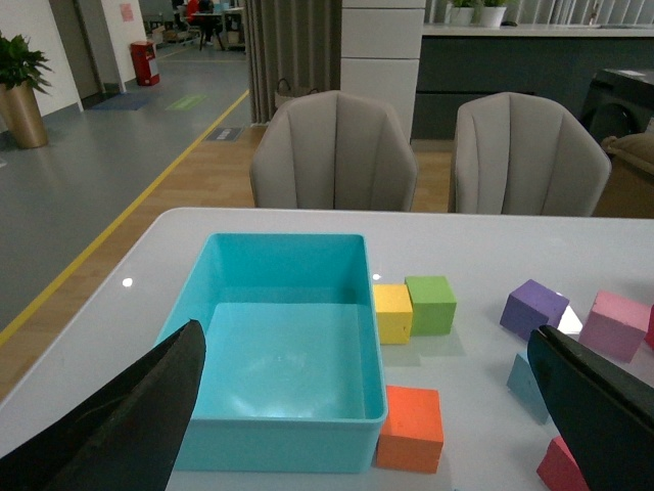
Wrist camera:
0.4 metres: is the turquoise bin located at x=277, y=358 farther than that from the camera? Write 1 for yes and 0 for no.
1
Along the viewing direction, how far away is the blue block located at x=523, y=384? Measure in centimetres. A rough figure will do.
Roughly 48 centimetres from the viewpoint.
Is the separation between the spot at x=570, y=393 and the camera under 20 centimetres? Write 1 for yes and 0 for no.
1
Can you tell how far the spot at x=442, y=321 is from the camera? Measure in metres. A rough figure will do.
It's about 0.56 metres away.
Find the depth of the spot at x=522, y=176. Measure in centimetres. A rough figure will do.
Looks like 105 centimetres.
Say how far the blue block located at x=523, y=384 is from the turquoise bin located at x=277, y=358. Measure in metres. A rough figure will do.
Roughly 0.31 metres.
